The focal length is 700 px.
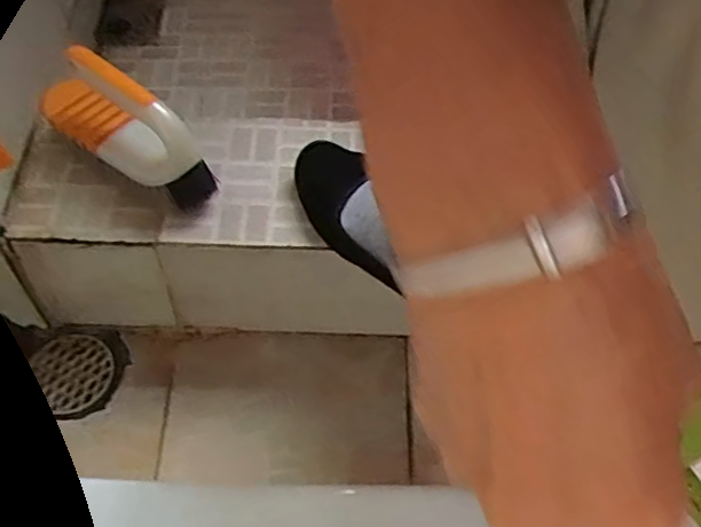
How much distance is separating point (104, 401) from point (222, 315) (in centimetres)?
14.4

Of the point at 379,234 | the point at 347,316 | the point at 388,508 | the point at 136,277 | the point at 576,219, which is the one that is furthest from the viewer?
the point at 347,316

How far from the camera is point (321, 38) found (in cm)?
88.1

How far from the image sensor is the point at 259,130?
68.9cm

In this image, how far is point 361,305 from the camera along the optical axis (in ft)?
2.32

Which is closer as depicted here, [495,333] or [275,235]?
[495,333]

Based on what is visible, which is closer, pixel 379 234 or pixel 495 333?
pixel 495 333

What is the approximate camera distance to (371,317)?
730 millimetres

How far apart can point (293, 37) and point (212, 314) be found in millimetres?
377

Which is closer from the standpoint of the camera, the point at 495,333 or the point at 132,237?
the point at 495,333

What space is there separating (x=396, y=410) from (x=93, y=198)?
1.176ft

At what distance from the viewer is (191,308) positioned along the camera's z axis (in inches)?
27.92

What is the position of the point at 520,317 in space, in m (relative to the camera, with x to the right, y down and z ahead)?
(0.039, 0.012, 0.159)

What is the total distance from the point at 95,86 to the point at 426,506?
0.46 metres

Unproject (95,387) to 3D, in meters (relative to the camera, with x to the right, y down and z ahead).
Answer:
(-0.260, 0.127, 0.709)

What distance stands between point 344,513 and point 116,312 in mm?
467

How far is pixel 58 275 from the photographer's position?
0.65 m

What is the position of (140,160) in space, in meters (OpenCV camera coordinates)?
(-0.182, -0.089, 0.601)

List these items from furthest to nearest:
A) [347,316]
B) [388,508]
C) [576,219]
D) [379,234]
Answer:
[347,316]
[379,234]
[388,508]
[576,219]

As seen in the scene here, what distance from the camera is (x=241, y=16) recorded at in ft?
2.84

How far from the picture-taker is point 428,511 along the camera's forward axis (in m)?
0.30

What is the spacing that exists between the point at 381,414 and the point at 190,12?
20.64 inches

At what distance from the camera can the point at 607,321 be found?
15.7 cm
